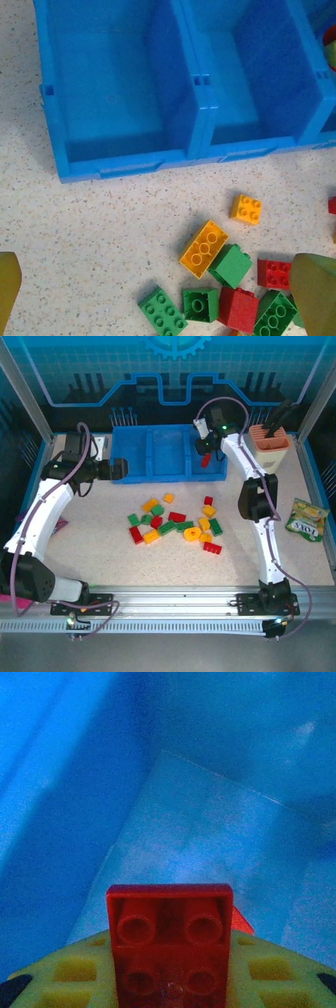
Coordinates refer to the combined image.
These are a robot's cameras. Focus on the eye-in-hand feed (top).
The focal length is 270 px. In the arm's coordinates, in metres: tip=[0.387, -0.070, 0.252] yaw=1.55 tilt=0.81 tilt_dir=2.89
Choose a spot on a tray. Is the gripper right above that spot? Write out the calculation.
Tray: pixel (129, 167)
Going straight down, the gripper lands at: (106, 258)
Gap right in the image: about 0.015 m
Gap up in the image: about 0.095 m
Image right, in the arm's axes = (cos(yaw), sin(yaw)) = (cos(1.55), sin(1.55)) = (0.021, 1.000)
Image up, in the arm's axes = (-sin(yaw), cos(yaw)) = (-1.000, 0.021)
Move = gap right * image right + gap up * image up = 0.015 * (0.021, 1.000) + 0.095 * (-1.000, 0.021) = (-0.095, 0.017) m
New position = tip + move = (0.387, -0.070) + (-0.095, 0.017) = (0.292, -0.053) m
Distance to move = sqrt((-0.095)^2 + 0.017^2) = 0.097 m
Lined up (within 0.02 m)? 0.097 >= 0.02, so no
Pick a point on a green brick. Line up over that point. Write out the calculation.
Green brick: pixel (231, 264)
Going straight down, the gripper lands at: (106, 258)
Gap right in the image: about 0.140 m
Gap up in the image: about -0.006 m
Image right, in the arm's axes = (cos(yaw), sin(yaw)) = (cos(1.55), sin(1.55)) = (0.021, 1.000)
Image up, in the arm's axes = (-sin(yaw), cos(yaw)) = (-1.000, 0.021)
Move = gap right * image right + gap up * image up = 0.140 * (0.021, 1.000) + (-0.006) * (-1.000, 0.021) = (0.009, 0.140) m
New position = tip + move = (0.387, -0.070) + (0.009, 0.140) = (0.396, 0.070) m
Distance to move = sqrt(0.009^2 + 0.140^2) = 0.140 m
Already lined up (within 0.02 m)? 0.140 >= 0.02, so no
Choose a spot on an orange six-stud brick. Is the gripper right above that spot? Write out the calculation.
Orange six-stud brick: pixel (204, 248)
Going straight down, the gripper lands at: (106, 258)
Gap right in the image: about 0.114 m
Gap up in the image: about 0.011 m
Image right, in the arm's axes = (cos(yaw), sin(yaw)) = (cos(1.55), sin(1.55)) = (0.021, 1.000)
Image up, in the arm's axes = (-sin(yaw), cos(yaw)) = (-1.000, 0.021)
Move = gap right * image right + gap up * image up = 0.114 * (0.021, 1.000) + 0.011 * (-1.000, 0.021) = (-0.009, 0.114) m
New position = tip + move = (0.387, -0.070) + (-0.009, 0.114) = (0.378, 0.044) m
Distance to move = sqrt((-0.009)^2 + 0.114^2) = 0.114 m
Lined up (within 0.02 m)? 0.114 >= 0.02, so no
